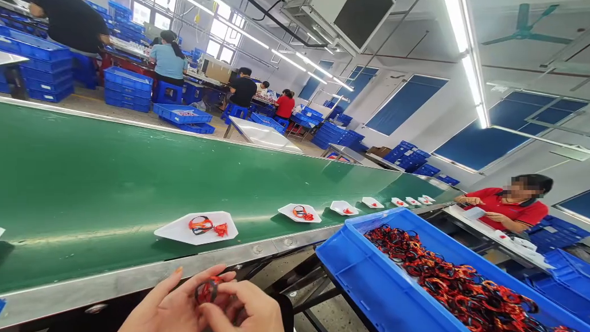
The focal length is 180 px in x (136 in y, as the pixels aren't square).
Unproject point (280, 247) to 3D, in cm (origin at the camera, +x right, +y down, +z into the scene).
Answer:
(-3.2, 23.6, 37.2)

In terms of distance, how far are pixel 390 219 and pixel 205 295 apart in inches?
24.36

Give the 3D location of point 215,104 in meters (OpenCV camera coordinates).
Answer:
(-1.655, -1.665, 3.736)

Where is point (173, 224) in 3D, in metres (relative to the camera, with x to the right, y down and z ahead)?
(-0.217, 0.137, 0.292)

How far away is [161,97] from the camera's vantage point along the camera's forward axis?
2674mm

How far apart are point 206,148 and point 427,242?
0.86 metres

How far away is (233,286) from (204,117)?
301.4 cm

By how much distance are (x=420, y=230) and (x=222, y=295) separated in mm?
626

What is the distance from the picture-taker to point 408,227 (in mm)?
608

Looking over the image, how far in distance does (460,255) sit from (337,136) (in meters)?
4.40

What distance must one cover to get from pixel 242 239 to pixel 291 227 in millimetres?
168

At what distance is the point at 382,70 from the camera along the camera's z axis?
7.60m

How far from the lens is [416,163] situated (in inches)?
286.91

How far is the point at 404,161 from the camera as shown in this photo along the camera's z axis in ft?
21.62

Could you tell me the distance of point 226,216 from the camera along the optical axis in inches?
14.33

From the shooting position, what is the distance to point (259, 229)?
1.346ft

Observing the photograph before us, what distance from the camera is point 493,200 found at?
67.00 inches

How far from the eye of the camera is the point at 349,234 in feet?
1.18
